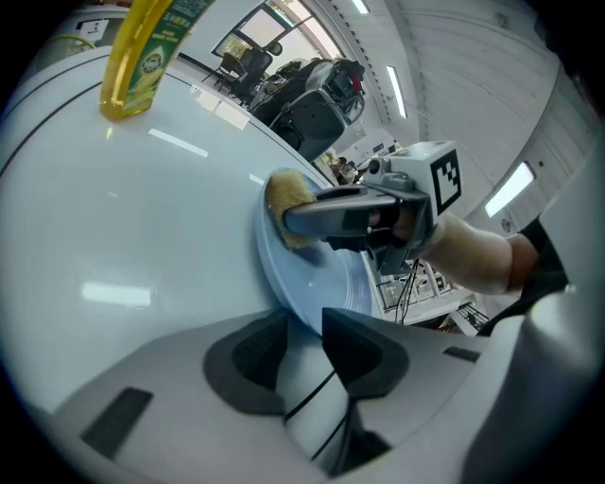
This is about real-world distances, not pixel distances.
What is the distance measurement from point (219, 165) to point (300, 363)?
0.221 meters

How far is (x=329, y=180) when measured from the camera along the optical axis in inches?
51.68

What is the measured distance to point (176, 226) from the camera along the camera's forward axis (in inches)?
3.18

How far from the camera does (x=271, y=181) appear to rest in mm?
129

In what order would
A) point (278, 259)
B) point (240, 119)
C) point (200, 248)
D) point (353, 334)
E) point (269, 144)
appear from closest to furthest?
point (353, 334)
point (200, 248)
point (278, 259)
point (240, 119)
point (269, 144)

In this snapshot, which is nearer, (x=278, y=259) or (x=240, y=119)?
(x=278, y=259)

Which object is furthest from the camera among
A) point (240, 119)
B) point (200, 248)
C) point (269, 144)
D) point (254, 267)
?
point (269, 144)

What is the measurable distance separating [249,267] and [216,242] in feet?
0.114

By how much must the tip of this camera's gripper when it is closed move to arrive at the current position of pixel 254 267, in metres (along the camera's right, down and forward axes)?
(-0.051, -0.029, 0.012)

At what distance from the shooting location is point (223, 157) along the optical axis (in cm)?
14.2

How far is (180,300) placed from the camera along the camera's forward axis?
67 mm

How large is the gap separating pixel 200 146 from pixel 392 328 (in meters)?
0.223

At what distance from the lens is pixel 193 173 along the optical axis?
104 millimetres

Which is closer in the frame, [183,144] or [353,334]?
[353,334]

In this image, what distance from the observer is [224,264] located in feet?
0.332

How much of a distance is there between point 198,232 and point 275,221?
0.079m

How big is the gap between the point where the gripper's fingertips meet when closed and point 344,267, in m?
0.129

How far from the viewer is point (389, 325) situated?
6.0cm

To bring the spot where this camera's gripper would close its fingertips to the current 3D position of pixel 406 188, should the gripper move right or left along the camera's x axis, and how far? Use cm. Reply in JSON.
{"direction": "right", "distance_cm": 8.9}

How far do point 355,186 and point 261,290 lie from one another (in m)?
0.157

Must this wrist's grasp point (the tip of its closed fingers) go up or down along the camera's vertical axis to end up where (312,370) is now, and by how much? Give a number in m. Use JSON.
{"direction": "down", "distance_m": 0.082}

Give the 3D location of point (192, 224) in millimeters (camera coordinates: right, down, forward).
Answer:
(-84, -12, 91)

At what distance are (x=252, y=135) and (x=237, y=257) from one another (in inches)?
9.26

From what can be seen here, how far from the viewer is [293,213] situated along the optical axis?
0.419ft

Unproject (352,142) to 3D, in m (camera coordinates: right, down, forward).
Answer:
(1.477, -2.989, 3.694)

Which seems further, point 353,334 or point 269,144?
point 269,144

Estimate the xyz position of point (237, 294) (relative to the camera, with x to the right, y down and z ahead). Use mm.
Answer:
(-50, 41, 99)
